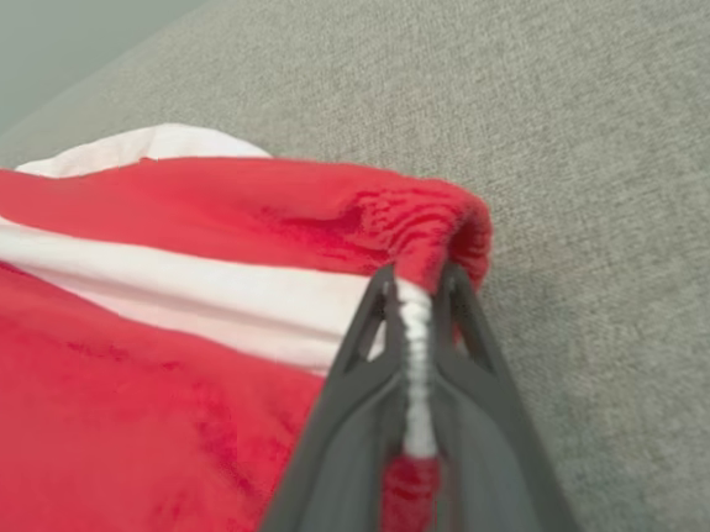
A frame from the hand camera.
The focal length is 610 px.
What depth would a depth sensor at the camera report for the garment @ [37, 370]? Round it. about 16 centimetres
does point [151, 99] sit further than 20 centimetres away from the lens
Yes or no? yes
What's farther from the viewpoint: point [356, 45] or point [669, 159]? point [356, 45]
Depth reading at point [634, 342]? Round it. about 10 centimetres
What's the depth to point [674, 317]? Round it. about 10 centimetres
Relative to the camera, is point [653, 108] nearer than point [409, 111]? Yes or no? yes
